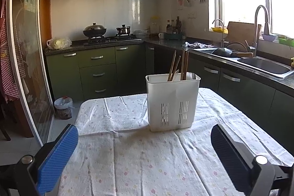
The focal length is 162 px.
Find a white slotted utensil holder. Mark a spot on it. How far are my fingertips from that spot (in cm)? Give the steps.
Where the fingertips would meet: at (143, 123), depth ≈ 13.1 cm
White slotted utensil holder: at (173, 102), depth ≈ 43.0 cm
Forward = object depth - fingertip depth = 43.0 - 13.1 = 29.9 cm
Right of the fingertips ≈ 7.9 cm
Down from the fingertips ≈ 2.3 cm
Straight-line distance = √(forward² + right² + down²) = √(29.9² + 7.9² + 2.3²) = 31.0 cm
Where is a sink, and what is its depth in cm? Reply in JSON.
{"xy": [263, 66], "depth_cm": 99.2}
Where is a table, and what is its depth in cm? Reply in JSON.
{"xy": [145, 171], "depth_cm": 32.0}
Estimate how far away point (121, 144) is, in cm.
40.9
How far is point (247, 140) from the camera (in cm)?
37.9
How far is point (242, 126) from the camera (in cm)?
44.6
